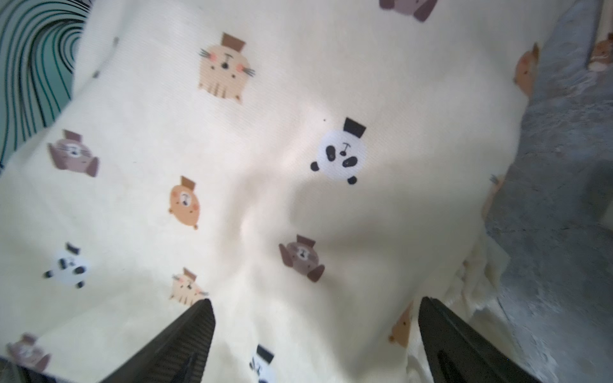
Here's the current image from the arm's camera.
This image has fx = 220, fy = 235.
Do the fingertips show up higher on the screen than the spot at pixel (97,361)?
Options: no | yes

yes

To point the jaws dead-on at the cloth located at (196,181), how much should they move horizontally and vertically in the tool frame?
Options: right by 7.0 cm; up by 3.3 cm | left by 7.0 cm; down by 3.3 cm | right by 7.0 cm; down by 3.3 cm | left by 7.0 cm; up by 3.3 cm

left by 7.0 cm; up by 3.3 cm

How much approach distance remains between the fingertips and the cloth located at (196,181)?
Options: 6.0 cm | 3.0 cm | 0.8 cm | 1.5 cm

6.0 cm

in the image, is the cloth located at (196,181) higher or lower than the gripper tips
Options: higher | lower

higher

